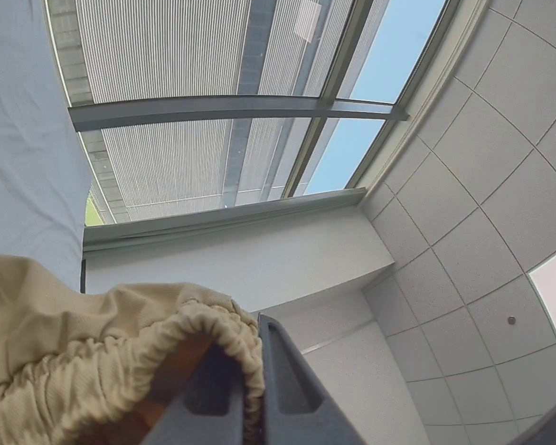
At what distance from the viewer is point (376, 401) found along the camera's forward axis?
2382mm

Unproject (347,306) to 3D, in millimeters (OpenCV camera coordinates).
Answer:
(831, 992, 2856)

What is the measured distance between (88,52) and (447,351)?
3.452m

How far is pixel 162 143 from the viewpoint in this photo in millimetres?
1373

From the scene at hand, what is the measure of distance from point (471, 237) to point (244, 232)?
1.907 metres

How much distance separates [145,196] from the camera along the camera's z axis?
1669 mm

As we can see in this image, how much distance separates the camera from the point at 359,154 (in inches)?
96.93

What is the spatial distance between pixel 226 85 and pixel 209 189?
33.73 inches

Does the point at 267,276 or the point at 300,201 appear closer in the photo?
the point at 267,276

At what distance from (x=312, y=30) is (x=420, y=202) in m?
1.721

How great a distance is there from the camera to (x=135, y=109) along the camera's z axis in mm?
1116

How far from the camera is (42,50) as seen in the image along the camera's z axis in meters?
0.538

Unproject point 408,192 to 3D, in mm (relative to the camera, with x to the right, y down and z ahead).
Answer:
(1263, -265, 2240)

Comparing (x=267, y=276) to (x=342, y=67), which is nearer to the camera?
(x=342, y=67)

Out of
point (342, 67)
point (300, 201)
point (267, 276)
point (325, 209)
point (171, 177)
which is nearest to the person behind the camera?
point (342, 67)

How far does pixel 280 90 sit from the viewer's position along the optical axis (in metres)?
1.506

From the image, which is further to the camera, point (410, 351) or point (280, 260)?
point (410, 351)

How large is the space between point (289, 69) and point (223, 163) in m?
0.809

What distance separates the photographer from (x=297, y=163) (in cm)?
212.9

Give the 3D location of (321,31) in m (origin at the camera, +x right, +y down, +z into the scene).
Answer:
(0.297, -1.146, 1.226)

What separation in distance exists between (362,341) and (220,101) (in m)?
2.831

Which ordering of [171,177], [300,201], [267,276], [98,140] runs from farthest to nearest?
[300,201]
[267,276]
[171,177]
[98,140]

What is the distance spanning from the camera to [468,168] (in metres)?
1.637
